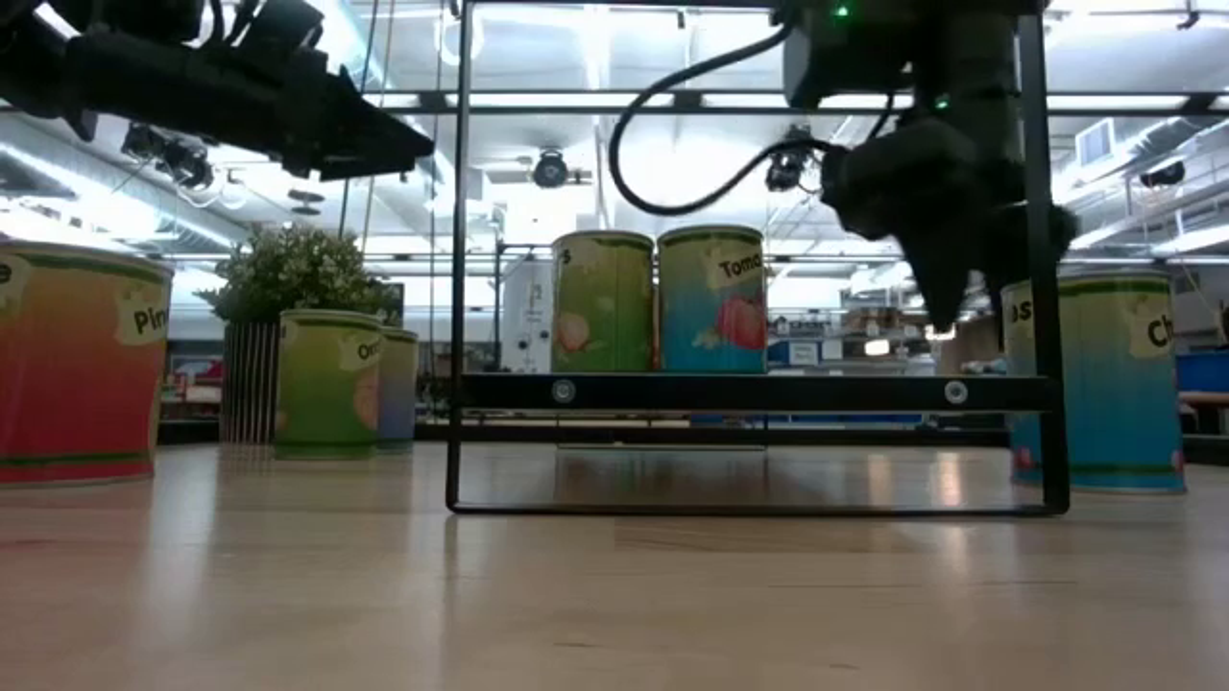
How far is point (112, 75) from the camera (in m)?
0.385
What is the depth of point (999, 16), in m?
0.355
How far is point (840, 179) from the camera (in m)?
0.328
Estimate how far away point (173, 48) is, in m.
0.401
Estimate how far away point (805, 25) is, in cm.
35.9
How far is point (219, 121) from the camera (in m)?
0.416
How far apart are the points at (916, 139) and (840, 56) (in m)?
0.093
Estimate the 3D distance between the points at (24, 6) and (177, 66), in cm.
7.9
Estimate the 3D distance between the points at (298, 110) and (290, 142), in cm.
2.0
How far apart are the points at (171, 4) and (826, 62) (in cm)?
41.7
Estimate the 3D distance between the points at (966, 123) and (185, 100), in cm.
47.6
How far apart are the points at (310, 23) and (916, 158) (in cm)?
40.0
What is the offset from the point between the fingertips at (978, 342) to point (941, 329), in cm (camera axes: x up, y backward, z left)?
0.7, 2.6, 3.4
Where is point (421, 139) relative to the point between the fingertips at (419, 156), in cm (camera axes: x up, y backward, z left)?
-0.1, 4.4, -1.5
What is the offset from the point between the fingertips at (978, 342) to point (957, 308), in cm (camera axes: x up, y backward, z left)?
1.7, 3.3, 3.0
